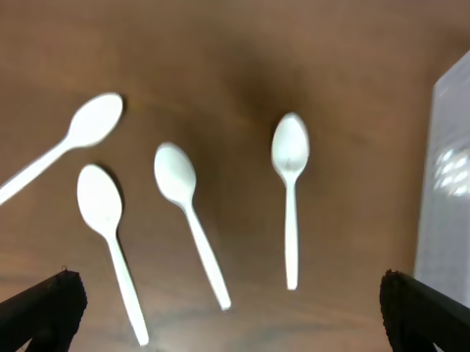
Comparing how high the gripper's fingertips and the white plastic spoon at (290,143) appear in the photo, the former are lower.
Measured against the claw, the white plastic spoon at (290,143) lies right.
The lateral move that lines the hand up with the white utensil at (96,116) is 13.2cm to the left.
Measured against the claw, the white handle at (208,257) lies left.
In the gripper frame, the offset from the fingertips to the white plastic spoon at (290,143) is 6.2cm to the right, 3.9cm down and 23.3cm forward.
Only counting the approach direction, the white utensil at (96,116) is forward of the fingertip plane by 24.0cm.
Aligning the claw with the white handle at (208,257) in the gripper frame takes 1.9cm to the left and 13.0cm down.
